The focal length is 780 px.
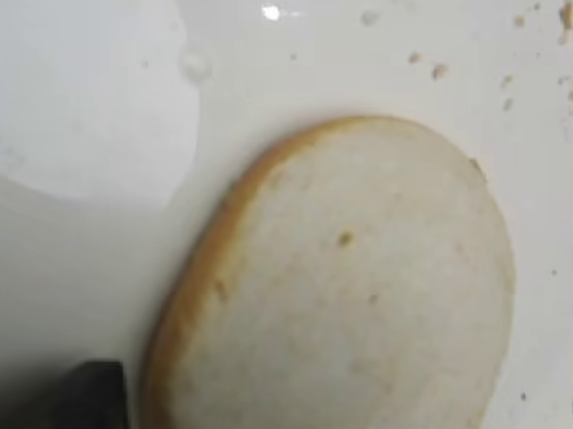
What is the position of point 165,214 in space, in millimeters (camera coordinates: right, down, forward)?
(-20, 0, 134)

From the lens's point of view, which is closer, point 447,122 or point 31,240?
point 31,240

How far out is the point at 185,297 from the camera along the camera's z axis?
0.441 ft

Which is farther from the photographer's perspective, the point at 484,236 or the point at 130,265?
the point at 484,236

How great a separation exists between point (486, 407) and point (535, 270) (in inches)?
1.72

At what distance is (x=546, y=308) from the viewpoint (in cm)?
21.4

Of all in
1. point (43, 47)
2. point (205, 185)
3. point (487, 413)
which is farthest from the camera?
point (487, 413)

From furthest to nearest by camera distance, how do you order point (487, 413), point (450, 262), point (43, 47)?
1. point (487, 413)
2. point (450, 262)
3. point (43, 47)

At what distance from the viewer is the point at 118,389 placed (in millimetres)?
119

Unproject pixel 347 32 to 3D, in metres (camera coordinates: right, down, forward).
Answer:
(0.012, -0.035, 0.152)

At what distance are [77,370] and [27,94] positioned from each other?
0.040 metres

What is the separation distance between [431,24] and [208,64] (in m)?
0.057

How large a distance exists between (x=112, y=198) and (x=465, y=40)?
9.0cm

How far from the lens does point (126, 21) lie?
0.125m

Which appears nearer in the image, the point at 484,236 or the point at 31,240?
the point at 31,240

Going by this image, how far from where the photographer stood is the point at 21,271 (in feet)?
0.399

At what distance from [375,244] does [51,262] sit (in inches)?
2.29

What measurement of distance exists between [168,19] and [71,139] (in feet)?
0.082

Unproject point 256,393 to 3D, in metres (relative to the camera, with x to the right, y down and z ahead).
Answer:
(-0.005, 0.032, 0.139)

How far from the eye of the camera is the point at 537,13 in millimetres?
190

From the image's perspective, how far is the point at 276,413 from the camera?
0.466 feet

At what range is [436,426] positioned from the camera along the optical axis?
0.173 meters

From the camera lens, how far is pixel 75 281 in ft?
0.416
